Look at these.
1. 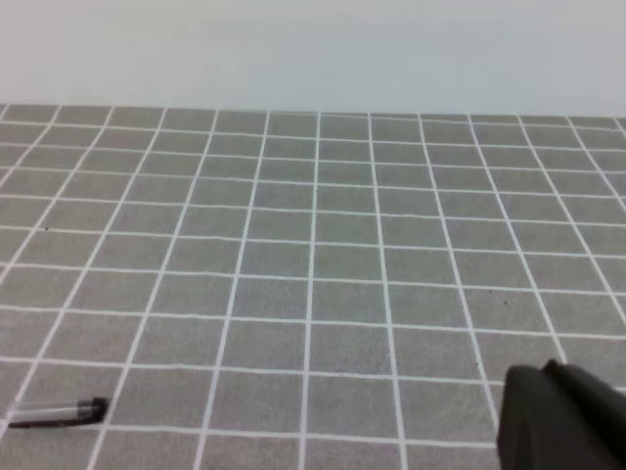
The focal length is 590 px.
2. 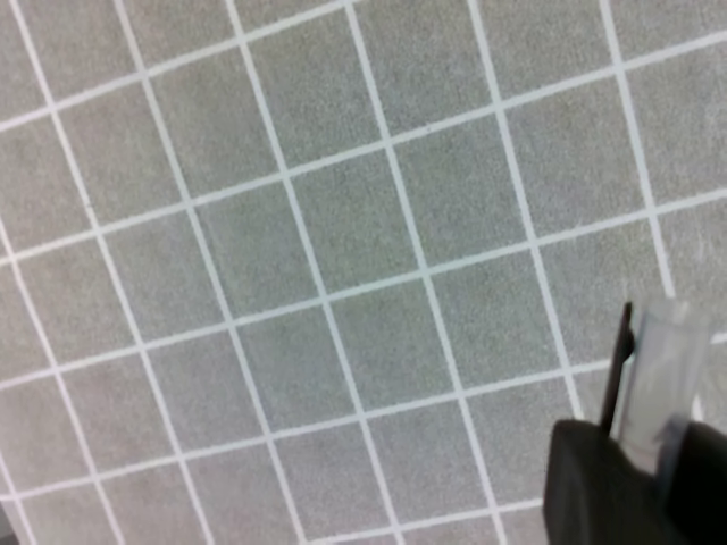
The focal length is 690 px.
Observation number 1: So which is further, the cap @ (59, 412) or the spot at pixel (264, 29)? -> My answer is the spot at pixel (264, 29).
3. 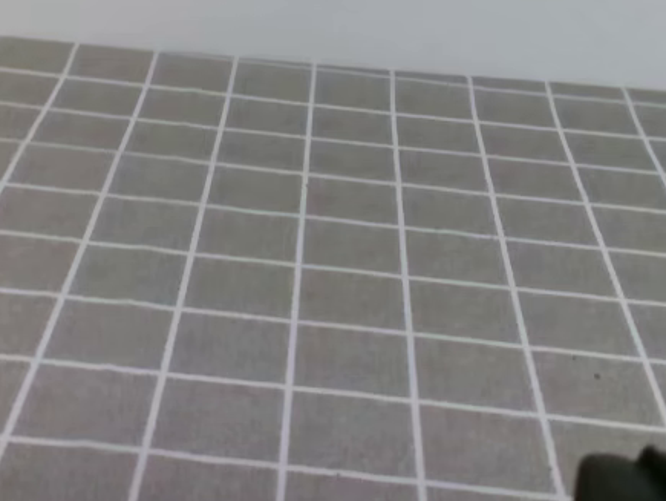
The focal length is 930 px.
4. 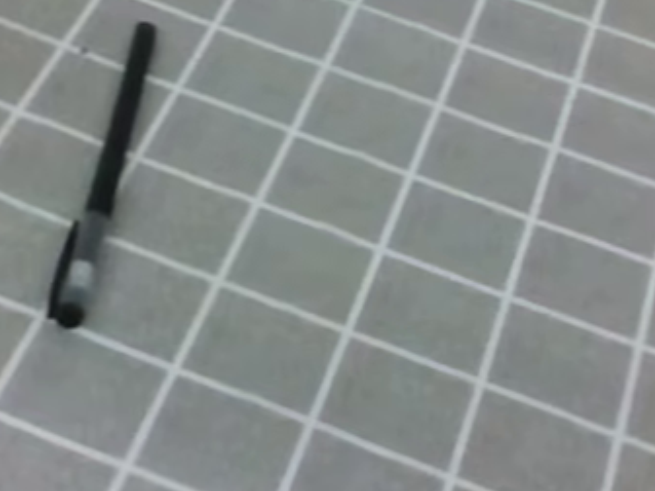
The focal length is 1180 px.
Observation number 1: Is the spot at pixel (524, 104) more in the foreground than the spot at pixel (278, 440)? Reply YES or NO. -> NO
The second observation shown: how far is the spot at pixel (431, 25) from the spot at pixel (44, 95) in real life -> Looks like 14 centimeters.
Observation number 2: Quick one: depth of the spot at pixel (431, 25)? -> It's about 23 centimeters away.
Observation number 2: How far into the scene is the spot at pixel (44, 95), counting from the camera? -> Around 26 centimeters.
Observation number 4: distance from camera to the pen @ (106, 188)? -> Its depth is about 42 centimeters.
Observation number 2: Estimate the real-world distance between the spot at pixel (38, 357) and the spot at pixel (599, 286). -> ~22 centimeters
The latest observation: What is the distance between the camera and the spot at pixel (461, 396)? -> Close to 40 centimeters.
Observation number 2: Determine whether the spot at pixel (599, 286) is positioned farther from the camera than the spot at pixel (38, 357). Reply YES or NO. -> NO
